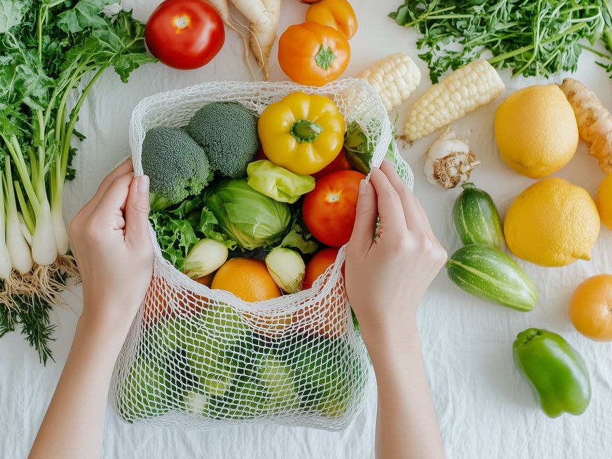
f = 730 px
### Report the longest visible dimension of the mesh bag @ (234, 333).
32.4 cm.

### What's the actual width across the corn on the cob @ (453, 99)?
4.1 cm.

### Roughly how long would you say the corn on the cob @ (453, 99) is?
11.0 cm.

### Please tell me the depth of the green vegetable @ (504, 21) as seen from the camera.
74.4 cm.

### Quick one: depth of the lemon @ (536, 131)?
70.8 cm.

### From this photo, how wide is the lemon @ (536, 131)?
8.1 cm.

### How far away does the ginger root sit from the point where this was shot?
73.9 cm.

